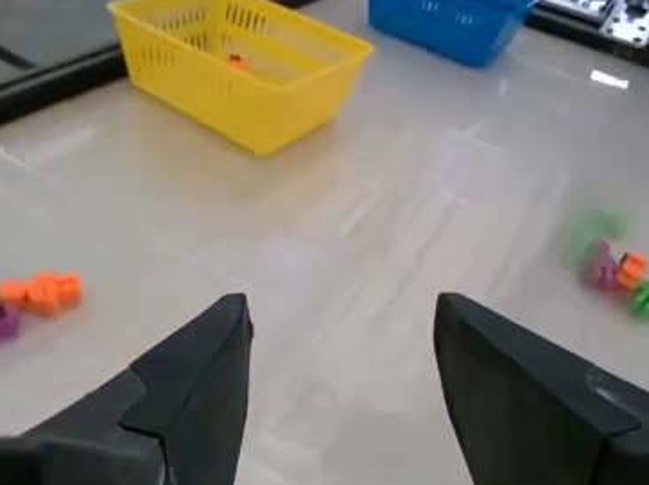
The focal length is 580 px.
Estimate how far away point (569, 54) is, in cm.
65.8
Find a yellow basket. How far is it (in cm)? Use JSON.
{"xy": [257, 83], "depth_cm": 34.7}
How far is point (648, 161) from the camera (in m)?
0.483
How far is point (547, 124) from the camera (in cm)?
50.4
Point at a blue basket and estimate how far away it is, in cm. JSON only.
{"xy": [445, 8], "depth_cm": 55.1}
